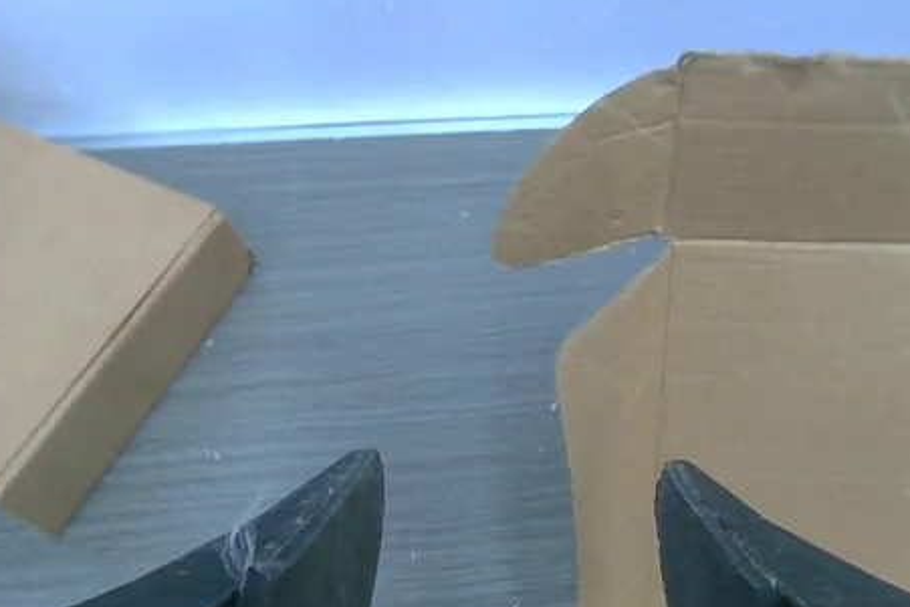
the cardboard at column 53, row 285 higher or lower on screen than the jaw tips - higher
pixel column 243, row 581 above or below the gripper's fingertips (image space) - below
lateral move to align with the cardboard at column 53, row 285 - 239 millimeters left
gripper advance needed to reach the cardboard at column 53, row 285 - 207 millimeters
